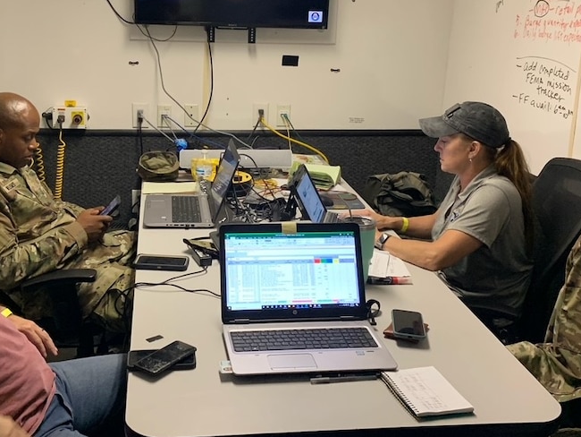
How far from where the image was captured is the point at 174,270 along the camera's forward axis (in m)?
2.20

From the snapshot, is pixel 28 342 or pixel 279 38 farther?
pixel 279 38

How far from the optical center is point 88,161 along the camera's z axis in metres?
3.86

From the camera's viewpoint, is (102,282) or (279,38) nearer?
(102,282)

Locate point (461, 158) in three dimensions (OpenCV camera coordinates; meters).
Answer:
(0.62, -0.22, 2.56)

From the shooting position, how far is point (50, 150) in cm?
379

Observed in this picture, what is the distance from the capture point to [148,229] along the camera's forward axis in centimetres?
259

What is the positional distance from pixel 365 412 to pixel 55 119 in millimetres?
2802

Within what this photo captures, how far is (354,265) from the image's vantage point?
75.7 inches

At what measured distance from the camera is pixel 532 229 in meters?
2.52

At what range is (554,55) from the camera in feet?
10.3

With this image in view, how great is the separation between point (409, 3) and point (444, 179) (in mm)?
1063

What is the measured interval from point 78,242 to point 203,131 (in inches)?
64.6

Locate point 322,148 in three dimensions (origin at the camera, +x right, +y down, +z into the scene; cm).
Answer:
(19, -42, 413)

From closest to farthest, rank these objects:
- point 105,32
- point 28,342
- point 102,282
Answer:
point 28,342 < point 102,282 < point 105,32

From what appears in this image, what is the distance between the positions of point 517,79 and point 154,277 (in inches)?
86.1

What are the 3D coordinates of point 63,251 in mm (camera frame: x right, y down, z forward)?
(-782, 112, 2349)

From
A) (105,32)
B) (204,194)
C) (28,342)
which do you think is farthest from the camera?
(105,32)

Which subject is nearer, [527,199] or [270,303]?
[270,303]

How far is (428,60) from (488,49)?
0.48 metres

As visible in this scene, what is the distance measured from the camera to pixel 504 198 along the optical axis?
241 cm

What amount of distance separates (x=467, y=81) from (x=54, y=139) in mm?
2353

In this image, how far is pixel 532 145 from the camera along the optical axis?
3353 millimetres
